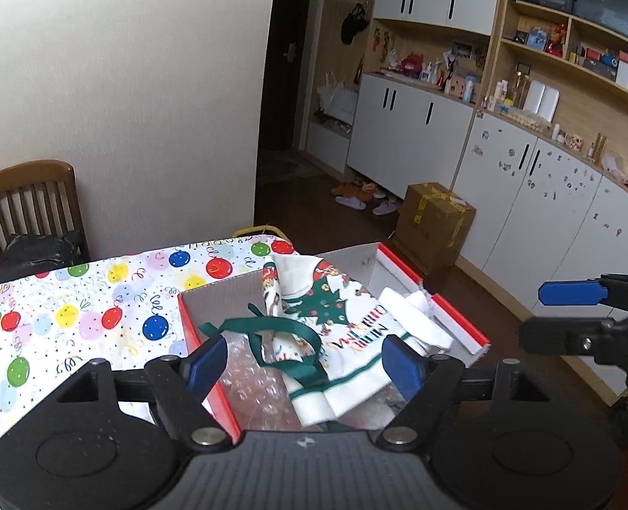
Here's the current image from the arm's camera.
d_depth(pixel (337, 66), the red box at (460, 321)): 2.36 m
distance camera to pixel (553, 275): 1.42 m
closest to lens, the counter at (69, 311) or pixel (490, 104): The counter at (69, 311)
